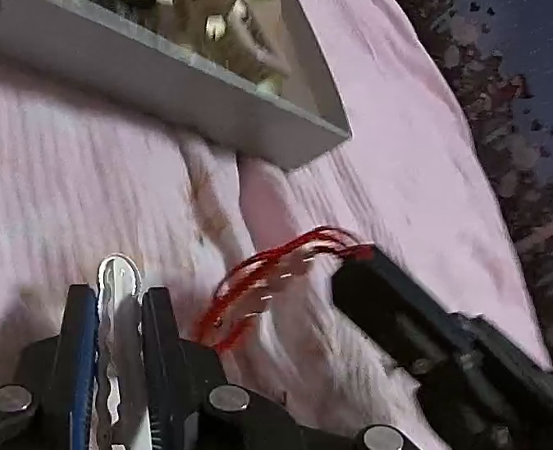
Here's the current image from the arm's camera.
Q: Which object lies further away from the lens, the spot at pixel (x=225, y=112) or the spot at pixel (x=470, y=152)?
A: the spot at pixel (x=470, y=152)
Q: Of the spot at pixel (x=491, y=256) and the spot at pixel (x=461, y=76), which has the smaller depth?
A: the spot at pixel (x=491, y=256)
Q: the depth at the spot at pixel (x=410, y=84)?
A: 52.2 centimetres
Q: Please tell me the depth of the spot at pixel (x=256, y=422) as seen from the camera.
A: 7.6 centimetres
